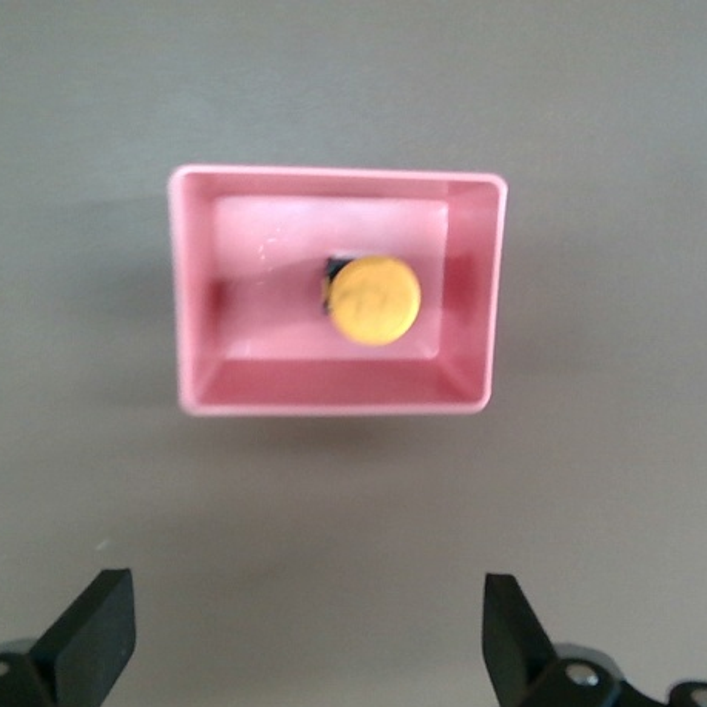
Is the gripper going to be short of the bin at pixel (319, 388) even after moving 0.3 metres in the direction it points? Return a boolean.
False

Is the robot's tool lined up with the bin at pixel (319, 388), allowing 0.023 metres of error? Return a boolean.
False

